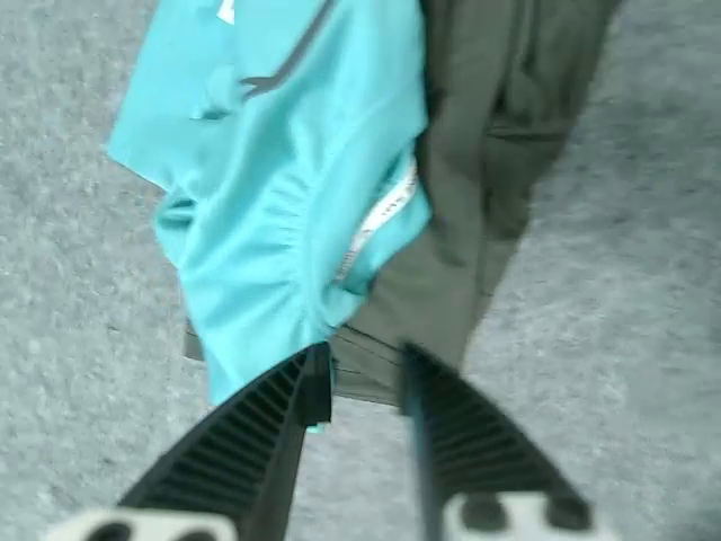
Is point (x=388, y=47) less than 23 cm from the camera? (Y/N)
Y.
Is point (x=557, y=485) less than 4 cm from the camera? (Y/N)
N.
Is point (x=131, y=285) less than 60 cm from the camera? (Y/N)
Y.
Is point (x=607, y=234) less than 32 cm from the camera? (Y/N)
Y.
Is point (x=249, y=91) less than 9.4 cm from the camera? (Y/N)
N.
